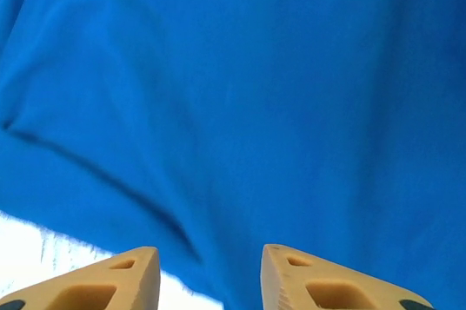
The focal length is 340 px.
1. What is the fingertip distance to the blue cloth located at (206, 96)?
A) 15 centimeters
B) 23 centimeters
A
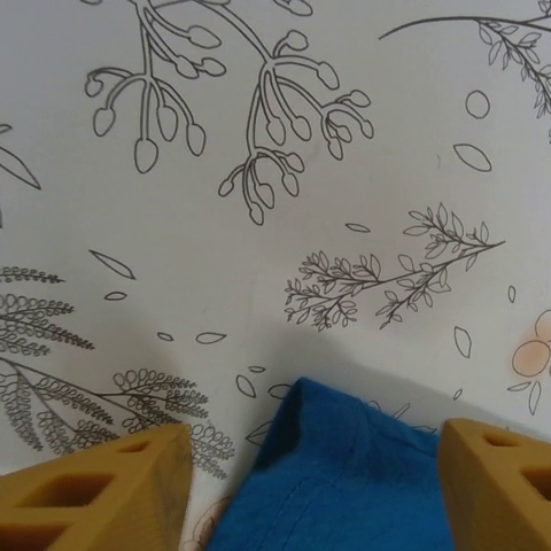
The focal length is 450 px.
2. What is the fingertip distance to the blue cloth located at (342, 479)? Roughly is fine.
2 centimeters
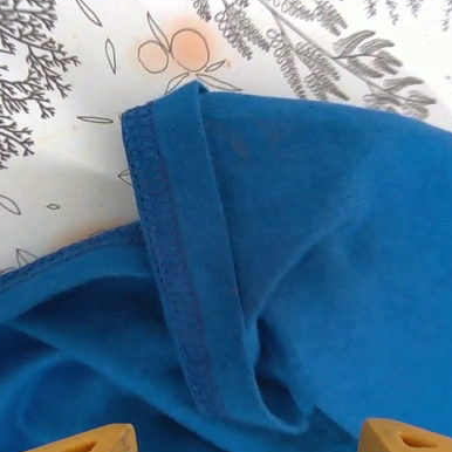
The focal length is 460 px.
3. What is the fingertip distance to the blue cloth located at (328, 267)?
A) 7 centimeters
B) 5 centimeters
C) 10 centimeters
B
